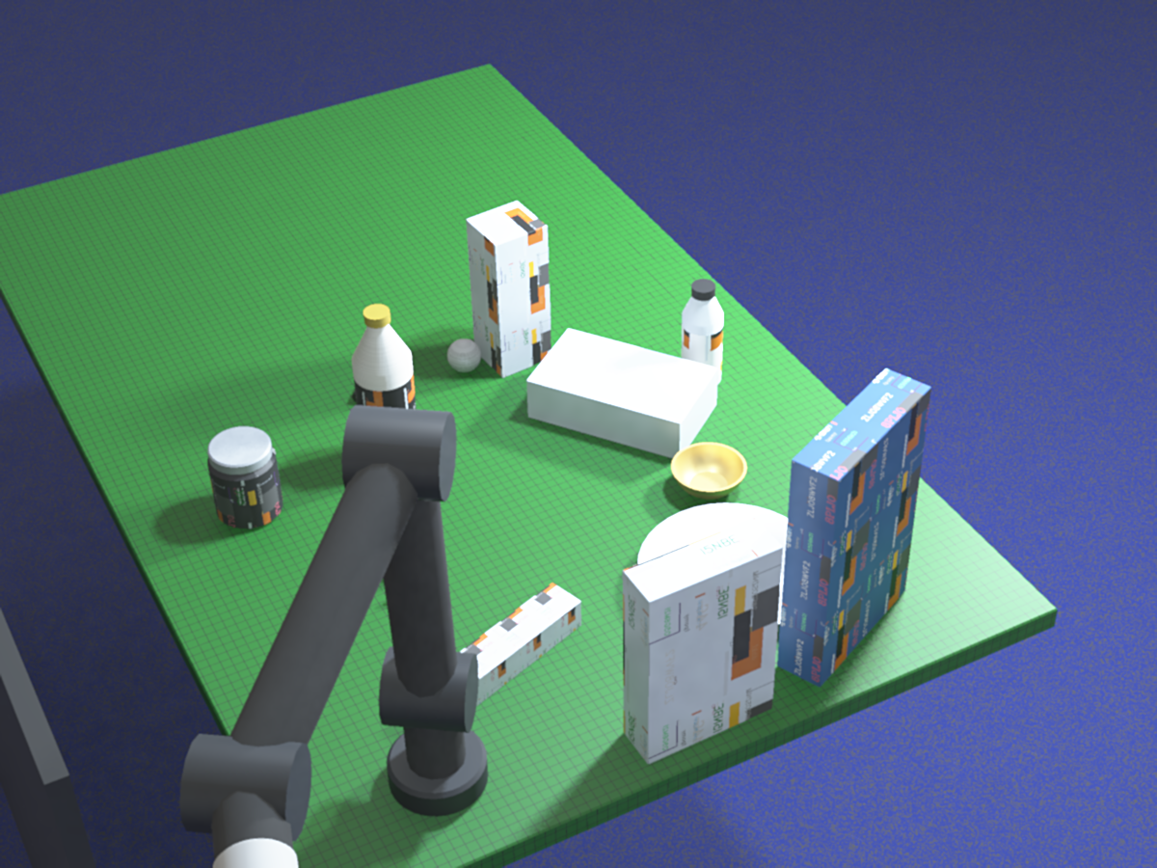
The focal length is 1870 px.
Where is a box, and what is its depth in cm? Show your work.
Location: (509, 287)
Opposite edges: (505, 205), (516, 372)
Size in the image = √((516 - 505)² + (372 - 205)²) = 167 px
Physical size ≈ 21.8 cm
Depth = focal length × physical size / size in the image = 1870 × 21.8 / 167 = 244.1 cm
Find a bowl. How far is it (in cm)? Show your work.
Location: (709, 470)
Opposite edges: (672, 470), (745, 470)
Size in the image = 745 - 672 = 73 px
Physical size ≈ 8.7 cm
Depth = focal length × physical size / size in the image = 1870 × 8.7 / 73 = 222.9 cm
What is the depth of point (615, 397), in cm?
226.7
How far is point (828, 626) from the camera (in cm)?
192.4
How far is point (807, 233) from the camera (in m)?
4.080
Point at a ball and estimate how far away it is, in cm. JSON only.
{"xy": [464, 355], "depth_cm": 237.9}
